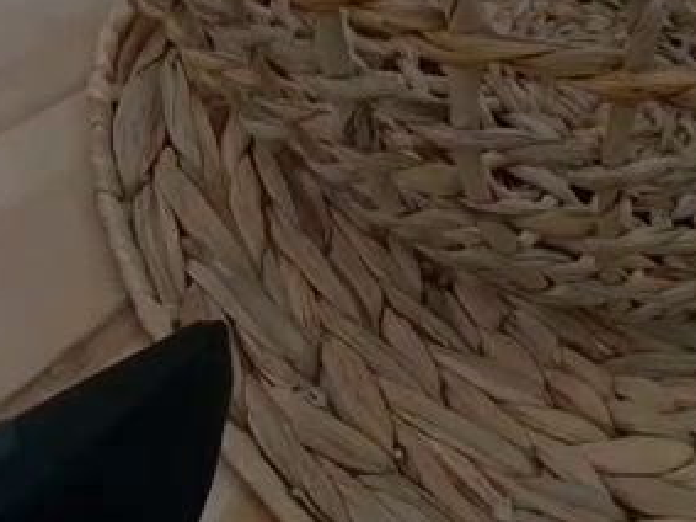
The distance between the lens and the surface at column 434, row 501 is 19.0 cm.
The z-distance from the camera to the surface at column 47, row 469 is 6.8 cm.
Of the surface at column 261, row 168 and the surface at column 367, row 491, the shallower in depth is the surface at column 367, row 491.
